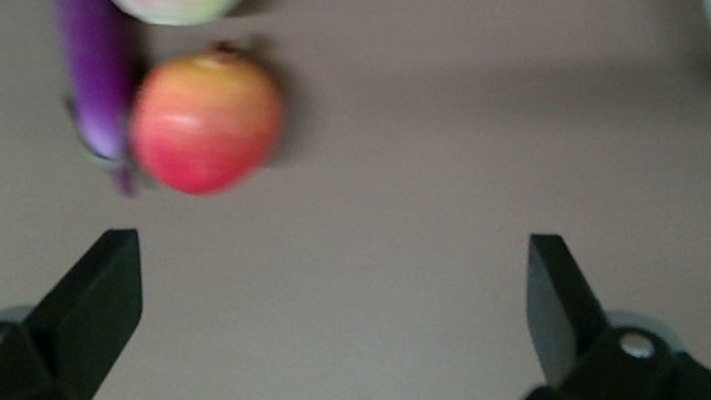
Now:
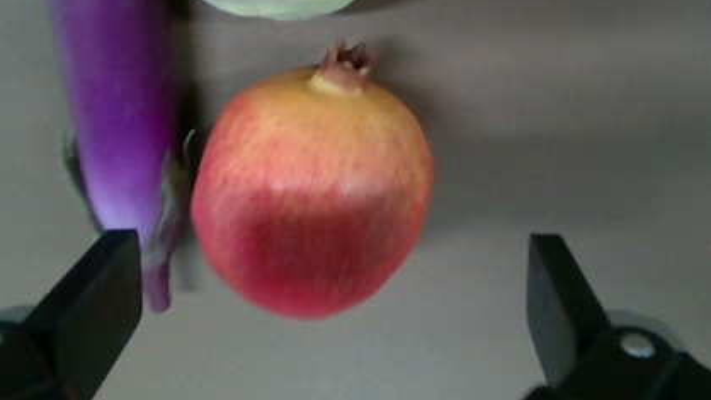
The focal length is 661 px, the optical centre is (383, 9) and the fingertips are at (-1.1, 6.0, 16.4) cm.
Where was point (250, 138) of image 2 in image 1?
[160, 93]
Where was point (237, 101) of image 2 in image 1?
[157, 71]
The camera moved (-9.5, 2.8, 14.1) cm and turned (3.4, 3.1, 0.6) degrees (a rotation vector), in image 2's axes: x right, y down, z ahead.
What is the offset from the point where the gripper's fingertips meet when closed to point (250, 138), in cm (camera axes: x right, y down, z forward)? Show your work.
Match in image 1: (160, 93)
Lens distortion: small
Without the rotation = (160, 93) rotated by (-3.4, -3.1, -0.6) degrees = (118, 138)
Disparity in x = 118 - 250 = -132 px
Pixels from centre = 118 - 383 = -265 px
Depth = (focal length * move right - pixels from centre * move ahead) / disparity = (661 * (-9.5) - (-265) * 14.1) / (-132) = (-6279.5 - (-3736.5)) / (-132) = -2543 / (-132) = 19.3 cm
Right of the camera = (x - centre x) * depth / focal length = (250 - 383) * 19.3 / 661 = -3.9 cm
Down from the camera = (y - centre y) * depth / focal length = (138 - 9) * 19.3 / 661 = 3.8 cm
Offset = (right, down, depth) - fingertips = (-3.9, 3.8, 19.3) - (-1.1, 6.0, 16.4) = (-2.8, -2.2, 2.9) cm
Would the fingertips close on that exact spot? no
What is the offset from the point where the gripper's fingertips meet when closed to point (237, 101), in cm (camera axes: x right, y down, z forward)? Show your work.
Match in image 1: (157, 71)
Lens distortion: small
Without the rotation = (157, 71) rotated by (-3.4, -3.1, -0.6) degrees = (115, 115)
Disparity in x = 115 - 237 = -122 px
Pixels from centre = 115 - 383 = -268 px
Depth = (focal length * move right - pixels from centre * move ahead) / disparity = (661 * (-9.5) - (-268) * 14.1) / (-122) = (-6279.5 - (-3778.8)) / (-122) = -2500.7 / (-122) = 20.5 cm
Right of the camera = (x - centre x) * depth / focal length = (237 - 383) * 20.5 / 661 = -4.5 cm
Down from the camera = (y - centre y) * depth / focal length = (101 - 9) * 20.5 / 661 = 2.9 cm
Offset = (right, down, depth) - fingertips = (-4.5, 2.9, 20.5) - (-1.1, 6.0, 16.4) = (-3.4, -3.1, 4.1) cm
Would the fingertips close on that exact spot? no
